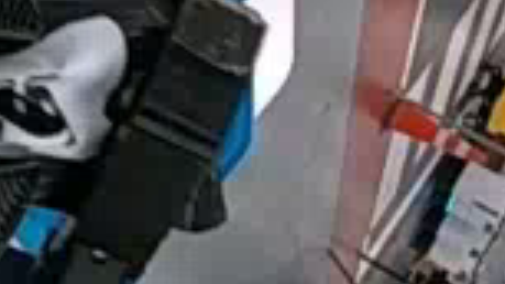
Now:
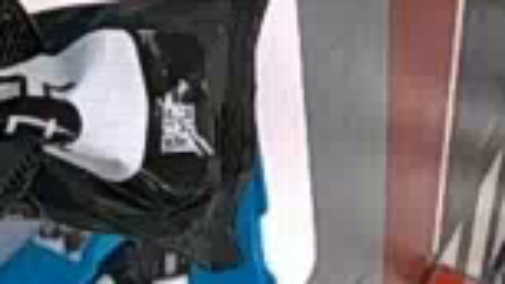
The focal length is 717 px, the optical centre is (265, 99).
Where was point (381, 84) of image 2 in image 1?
out of view
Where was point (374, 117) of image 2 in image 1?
out of view
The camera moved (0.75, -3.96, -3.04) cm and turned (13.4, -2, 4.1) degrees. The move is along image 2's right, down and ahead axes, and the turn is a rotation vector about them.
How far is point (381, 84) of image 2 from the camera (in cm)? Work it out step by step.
In image 1: out of view, so can't triangulate
Depth ≈ 315.1 cm
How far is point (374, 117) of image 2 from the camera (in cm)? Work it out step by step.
In image 1: out of view, so can't triangulate
Depth ≈ 320.5 cm
